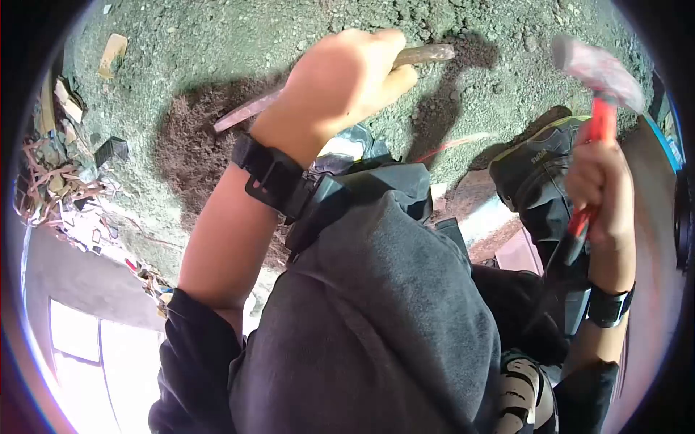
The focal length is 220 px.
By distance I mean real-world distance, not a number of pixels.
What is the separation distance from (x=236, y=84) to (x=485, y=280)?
1.466ft

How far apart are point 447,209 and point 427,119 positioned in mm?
343

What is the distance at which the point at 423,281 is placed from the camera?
4.30 inches

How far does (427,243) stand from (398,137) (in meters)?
0.253

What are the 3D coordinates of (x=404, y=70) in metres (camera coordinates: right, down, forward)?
(0.040, -0.113, 0.137)

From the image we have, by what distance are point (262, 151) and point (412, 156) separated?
29.8 centimetres

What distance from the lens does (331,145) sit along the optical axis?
26.4cm

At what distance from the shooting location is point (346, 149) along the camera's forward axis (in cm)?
27.1

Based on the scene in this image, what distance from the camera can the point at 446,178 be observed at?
1.470 feet

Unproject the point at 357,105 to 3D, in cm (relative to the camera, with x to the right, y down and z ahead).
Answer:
(0.4, -7.9, 13.8)

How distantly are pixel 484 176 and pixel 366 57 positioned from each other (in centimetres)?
42.9

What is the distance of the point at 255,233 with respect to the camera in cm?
15.0

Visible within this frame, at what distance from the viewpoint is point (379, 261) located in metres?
0.113

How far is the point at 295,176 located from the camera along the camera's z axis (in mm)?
154

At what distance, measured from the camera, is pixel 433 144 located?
349 mm

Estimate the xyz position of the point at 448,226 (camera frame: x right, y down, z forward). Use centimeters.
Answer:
(11.9, 0.8, 25.7)

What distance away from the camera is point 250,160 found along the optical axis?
131mm
